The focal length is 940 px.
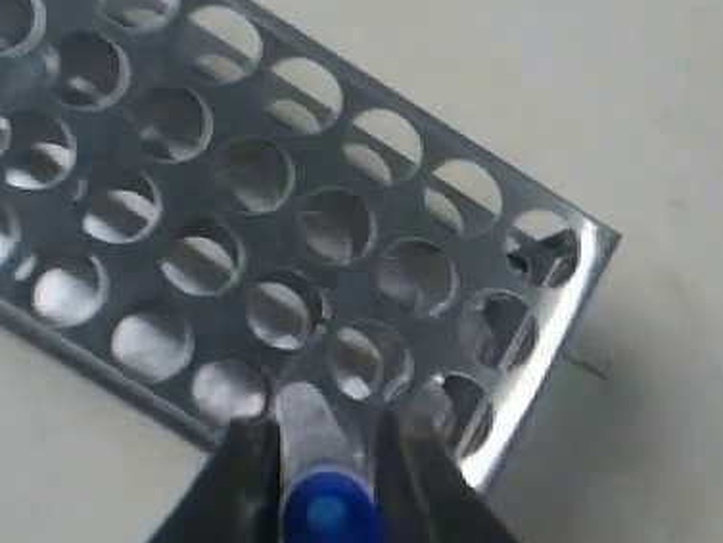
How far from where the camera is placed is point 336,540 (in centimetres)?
10.5

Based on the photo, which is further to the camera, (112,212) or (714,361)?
(714,361)

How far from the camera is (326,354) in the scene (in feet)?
0.818

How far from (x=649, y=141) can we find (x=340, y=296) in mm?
173

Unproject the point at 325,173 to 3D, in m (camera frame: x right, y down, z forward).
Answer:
(-0.010, -0.027, 0.256)

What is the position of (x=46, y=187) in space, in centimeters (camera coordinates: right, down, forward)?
(-8.2, -2.2, 24.4)

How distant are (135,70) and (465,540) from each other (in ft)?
0.642

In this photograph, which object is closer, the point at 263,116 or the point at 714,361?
the point at 263,116

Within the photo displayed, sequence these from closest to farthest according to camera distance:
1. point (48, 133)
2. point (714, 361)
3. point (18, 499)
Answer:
point (48, 133)
point (18, 499)
point (714, 361)

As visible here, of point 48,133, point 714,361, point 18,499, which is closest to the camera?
point 48,133

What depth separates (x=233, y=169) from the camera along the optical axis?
255 millimetres

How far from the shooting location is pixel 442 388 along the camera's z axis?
0.835 ft

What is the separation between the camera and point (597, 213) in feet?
1.177

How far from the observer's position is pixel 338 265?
253 millimetres

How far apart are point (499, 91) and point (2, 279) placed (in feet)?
0.654

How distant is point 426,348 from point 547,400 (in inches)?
4.26

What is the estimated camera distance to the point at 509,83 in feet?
1.179

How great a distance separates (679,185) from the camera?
36.6cm

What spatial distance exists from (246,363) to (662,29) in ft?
0.753

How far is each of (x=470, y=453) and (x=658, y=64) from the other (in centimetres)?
19.7

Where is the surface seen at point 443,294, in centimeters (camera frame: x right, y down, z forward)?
(2.2, 0.6, 25.7)

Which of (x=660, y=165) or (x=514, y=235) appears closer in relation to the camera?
(x=514, y=235)

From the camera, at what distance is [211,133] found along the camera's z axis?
0.832ft
